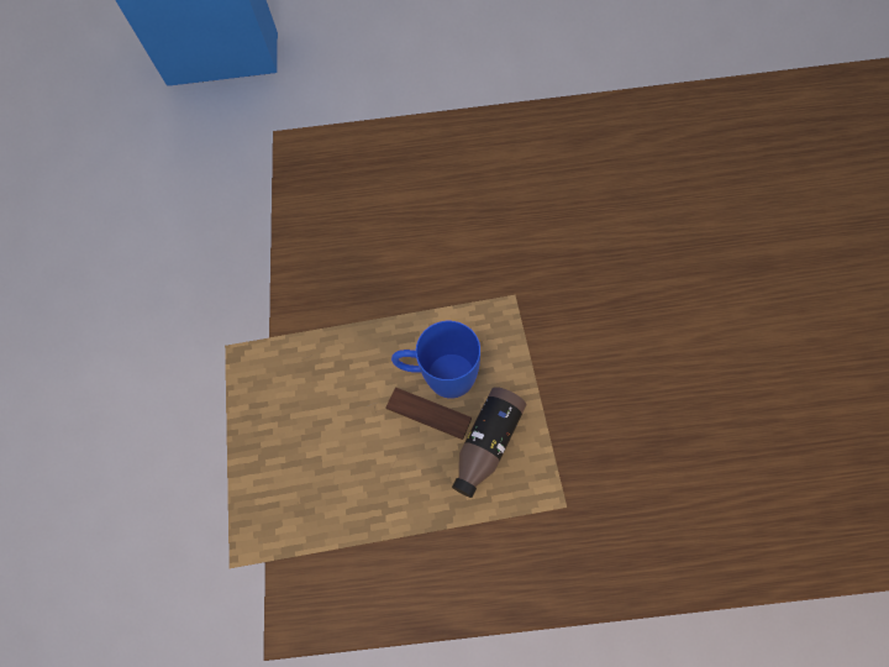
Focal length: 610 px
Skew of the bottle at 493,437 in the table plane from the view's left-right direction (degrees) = 63
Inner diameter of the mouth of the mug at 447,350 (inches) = 3
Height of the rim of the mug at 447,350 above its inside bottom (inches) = 4
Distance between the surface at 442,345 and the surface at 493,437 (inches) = 6
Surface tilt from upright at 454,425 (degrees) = 90
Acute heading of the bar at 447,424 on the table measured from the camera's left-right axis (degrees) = 23
